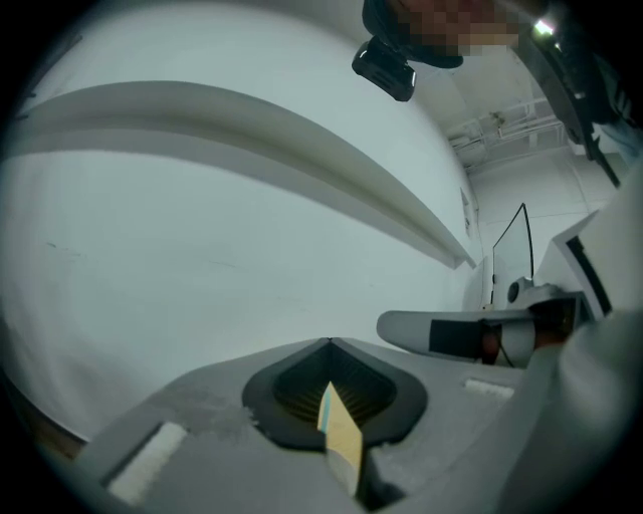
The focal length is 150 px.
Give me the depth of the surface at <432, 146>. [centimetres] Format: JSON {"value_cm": 84.3}
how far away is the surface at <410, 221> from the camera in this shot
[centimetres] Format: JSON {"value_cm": 81.0}
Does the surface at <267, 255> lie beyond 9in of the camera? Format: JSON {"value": true}
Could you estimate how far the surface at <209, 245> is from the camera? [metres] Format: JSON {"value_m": 0.347}
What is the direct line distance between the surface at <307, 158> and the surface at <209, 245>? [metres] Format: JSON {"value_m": 0.432}
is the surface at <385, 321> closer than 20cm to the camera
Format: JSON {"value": true}
